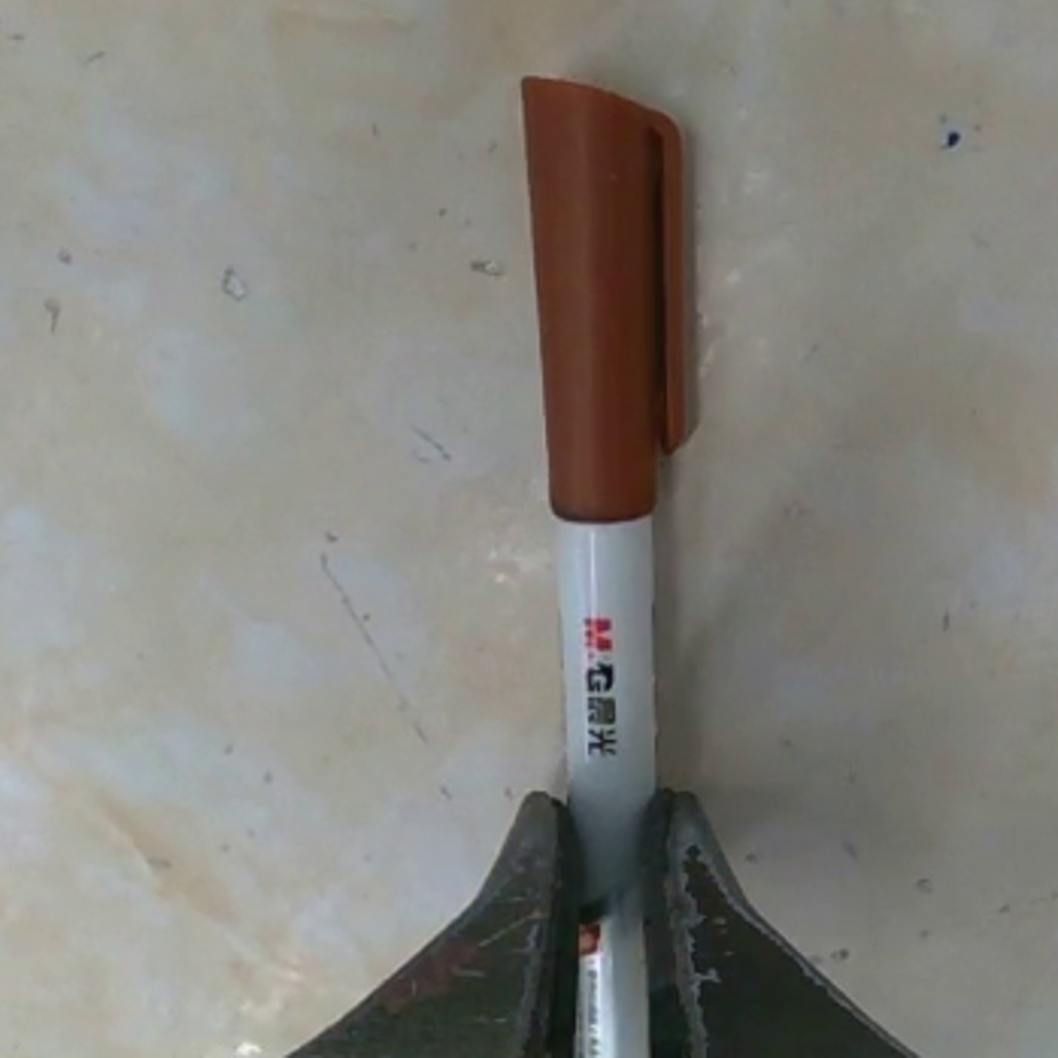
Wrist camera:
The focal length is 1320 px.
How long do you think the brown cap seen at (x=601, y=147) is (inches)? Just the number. 1.6
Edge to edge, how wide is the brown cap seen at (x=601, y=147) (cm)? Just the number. 1.5
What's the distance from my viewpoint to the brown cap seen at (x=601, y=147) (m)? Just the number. 0.122
